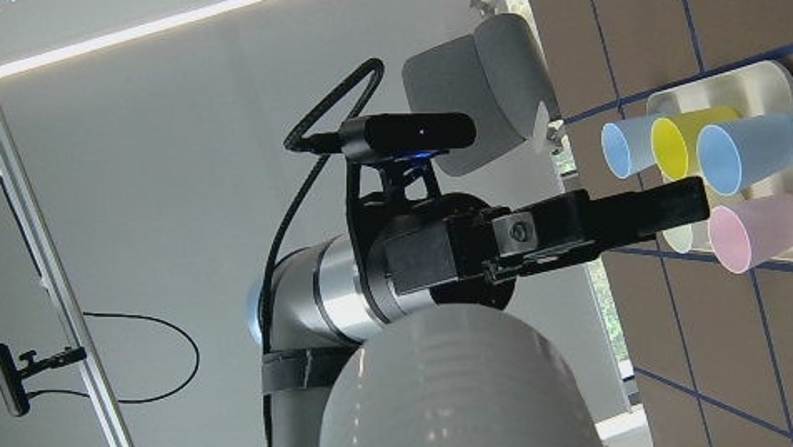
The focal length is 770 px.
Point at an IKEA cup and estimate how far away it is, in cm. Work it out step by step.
Pixel: (742, 152)
Opposite edges: (743, 118), (756, 182)
Span in pixels = √((756 - 743)² + (182 - 118)²) = 65 px
Physical span ≈ 6.7 cm
Distance from the camera = focal length × physical span / span in pixels = 770 × 6.7 / 65 = 79.4 cm
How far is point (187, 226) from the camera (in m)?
2.41
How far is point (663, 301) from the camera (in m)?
1.24
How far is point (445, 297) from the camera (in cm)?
42.5
